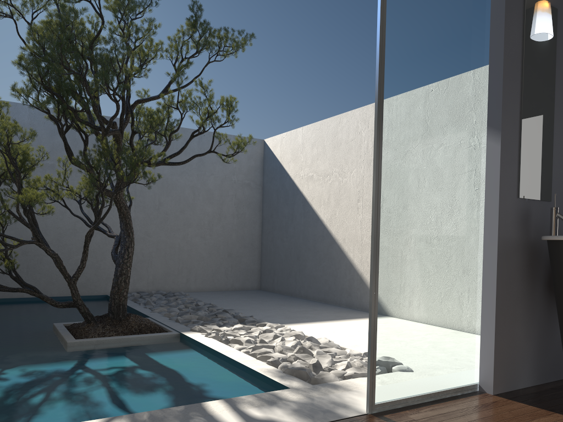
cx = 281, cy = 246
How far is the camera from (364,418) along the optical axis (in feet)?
8.22

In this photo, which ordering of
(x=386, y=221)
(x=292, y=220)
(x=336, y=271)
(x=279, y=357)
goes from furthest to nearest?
1. (x=292, y=220)
2. (x=336, y=271)
3. (x=279, y=357)
4. (x=386, y=221)

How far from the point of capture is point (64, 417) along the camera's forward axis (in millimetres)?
2545

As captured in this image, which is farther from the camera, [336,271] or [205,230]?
[205,230]

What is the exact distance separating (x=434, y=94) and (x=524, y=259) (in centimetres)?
120

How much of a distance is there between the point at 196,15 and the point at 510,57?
285 centimetres

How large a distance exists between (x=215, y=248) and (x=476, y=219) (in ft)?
19.4

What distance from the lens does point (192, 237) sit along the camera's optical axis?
8228 millimetres

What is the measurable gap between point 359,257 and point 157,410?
4.43m

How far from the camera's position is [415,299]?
2754 millimetres

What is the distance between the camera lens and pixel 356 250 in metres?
6.64

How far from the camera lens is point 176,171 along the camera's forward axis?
26.4 feet

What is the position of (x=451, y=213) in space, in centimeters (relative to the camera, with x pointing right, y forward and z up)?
(101, 290, 20)

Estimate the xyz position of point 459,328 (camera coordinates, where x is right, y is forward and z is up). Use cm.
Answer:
(108, 296, -50)

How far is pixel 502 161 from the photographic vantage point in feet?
9.69

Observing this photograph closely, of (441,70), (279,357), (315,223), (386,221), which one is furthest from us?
(315,223)

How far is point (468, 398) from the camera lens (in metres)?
2.88

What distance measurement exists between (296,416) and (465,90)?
2141 mm

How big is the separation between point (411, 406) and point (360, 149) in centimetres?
449

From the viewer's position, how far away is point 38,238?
4.09 meters

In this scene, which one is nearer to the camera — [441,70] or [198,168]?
[441,70]

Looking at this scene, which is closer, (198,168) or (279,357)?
(279,357)

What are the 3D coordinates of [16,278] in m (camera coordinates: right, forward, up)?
(-2.43, 4.46, -0.29)
